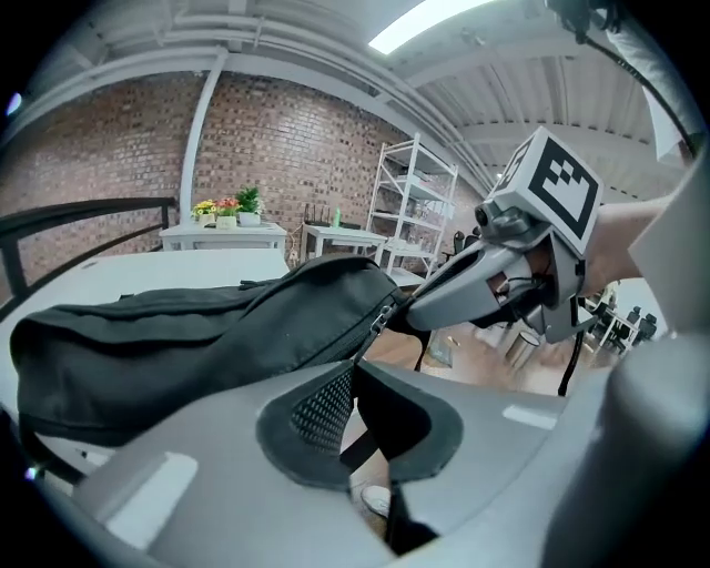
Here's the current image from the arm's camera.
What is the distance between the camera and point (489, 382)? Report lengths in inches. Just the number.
37.7
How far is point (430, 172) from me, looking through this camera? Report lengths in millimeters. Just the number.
2105
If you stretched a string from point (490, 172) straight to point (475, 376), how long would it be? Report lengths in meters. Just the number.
4.620
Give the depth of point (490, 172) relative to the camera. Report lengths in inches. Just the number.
118.0
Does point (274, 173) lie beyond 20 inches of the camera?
yes
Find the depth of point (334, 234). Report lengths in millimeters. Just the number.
1493
